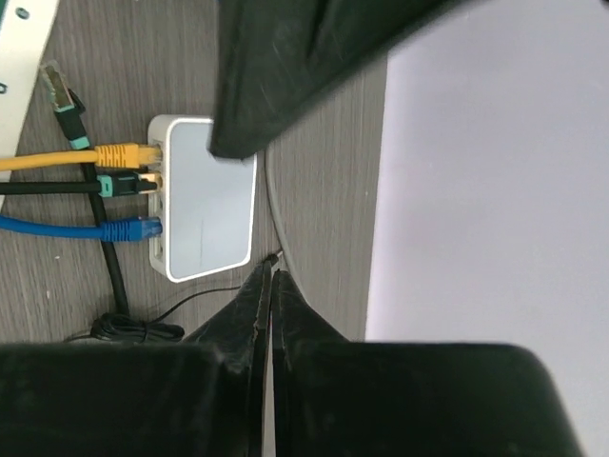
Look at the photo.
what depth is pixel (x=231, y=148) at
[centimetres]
12.0cm
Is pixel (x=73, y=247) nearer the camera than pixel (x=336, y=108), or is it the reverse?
pixel (x=73, y=247)
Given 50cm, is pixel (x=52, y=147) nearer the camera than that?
yes
